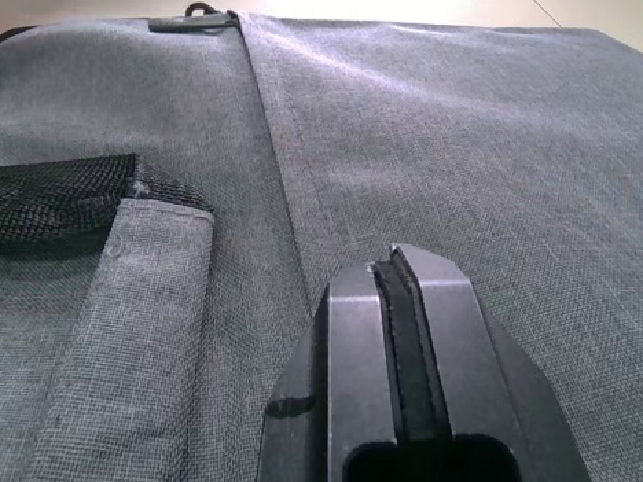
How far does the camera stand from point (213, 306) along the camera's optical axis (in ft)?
0.369

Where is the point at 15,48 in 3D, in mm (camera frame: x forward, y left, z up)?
(173, 98, 62)

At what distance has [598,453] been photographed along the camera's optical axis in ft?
0.283

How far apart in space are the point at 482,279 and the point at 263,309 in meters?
0.045

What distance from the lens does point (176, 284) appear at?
0.108 meters

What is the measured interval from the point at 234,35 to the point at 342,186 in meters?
0.086

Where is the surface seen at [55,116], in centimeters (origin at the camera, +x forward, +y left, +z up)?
(16.4, 8.0, 3.8)

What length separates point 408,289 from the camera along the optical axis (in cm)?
7.2

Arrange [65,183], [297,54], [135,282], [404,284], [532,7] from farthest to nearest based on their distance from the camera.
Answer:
[532,7] → [297,54] → [65,183] → [135,282] → [404,284]

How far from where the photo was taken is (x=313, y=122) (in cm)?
14.5

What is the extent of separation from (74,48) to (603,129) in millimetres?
172

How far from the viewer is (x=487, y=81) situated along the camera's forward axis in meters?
0.184

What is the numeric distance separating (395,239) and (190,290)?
0.047 m

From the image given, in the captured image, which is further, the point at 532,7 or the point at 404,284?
the point at 532,7

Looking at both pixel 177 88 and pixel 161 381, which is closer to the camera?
pixel 161 381

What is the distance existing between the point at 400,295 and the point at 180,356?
0.150 feet

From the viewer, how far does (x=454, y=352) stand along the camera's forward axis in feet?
0.206

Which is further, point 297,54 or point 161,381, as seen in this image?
point 297,54

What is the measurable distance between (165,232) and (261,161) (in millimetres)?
33

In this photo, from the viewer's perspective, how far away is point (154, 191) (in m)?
0.136

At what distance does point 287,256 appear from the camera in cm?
11.9

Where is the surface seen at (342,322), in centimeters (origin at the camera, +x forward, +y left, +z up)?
(6.7, -0.3, -1.0)

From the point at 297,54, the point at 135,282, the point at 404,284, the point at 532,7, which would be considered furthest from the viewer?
the point at 532,7
